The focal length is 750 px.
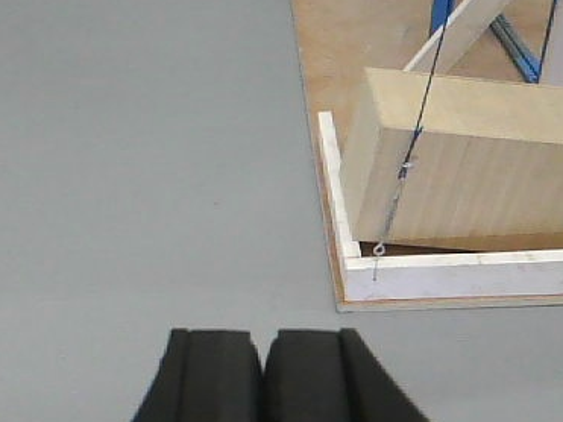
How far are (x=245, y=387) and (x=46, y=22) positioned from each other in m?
2.524

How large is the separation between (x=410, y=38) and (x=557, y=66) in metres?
0.570

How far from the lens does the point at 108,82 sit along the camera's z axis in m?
2.091

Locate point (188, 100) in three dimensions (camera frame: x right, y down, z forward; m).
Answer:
(-0.249, -0.296, 2.007)

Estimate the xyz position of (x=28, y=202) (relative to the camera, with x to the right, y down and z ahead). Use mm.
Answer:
(-560, -18, 1653)

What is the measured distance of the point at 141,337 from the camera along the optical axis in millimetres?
1330

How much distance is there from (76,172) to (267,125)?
0.488 m

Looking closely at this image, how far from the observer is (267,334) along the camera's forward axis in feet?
4.386

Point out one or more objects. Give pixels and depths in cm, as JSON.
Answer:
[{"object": "wooden box", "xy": [506, 172], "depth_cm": 130.9}]

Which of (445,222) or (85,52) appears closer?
(445,222)

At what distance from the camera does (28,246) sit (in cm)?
153.1

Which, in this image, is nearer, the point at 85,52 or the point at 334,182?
the point at 334,182

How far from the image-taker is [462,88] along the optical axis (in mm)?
1393

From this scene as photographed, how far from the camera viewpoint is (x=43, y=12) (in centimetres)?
248.5

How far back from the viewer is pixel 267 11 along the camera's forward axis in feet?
8.115

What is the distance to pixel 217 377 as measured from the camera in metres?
0.110

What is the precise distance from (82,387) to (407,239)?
0.623 meters

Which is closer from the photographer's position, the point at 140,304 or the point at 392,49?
the point at 140,304
